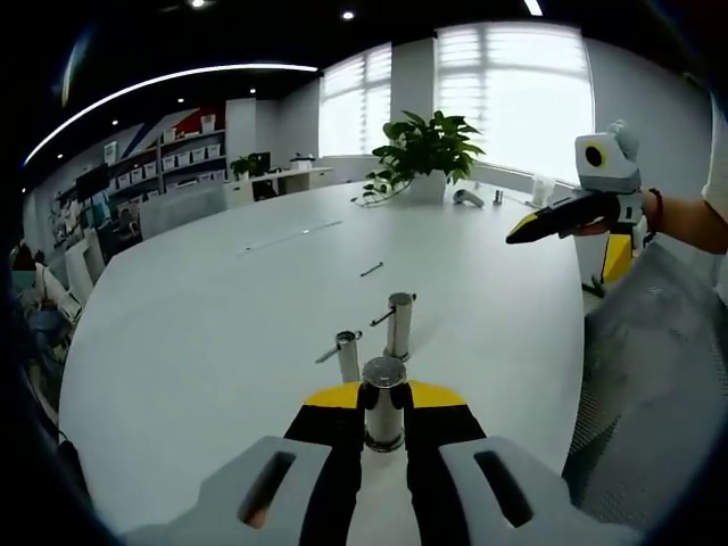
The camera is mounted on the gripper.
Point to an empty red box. not in frame
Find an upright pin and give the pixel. (385, 385)
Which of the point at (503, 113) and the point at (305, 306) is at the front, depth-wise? point at (305, 306)
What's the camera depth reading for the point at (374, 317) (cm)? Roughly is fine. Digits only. 27
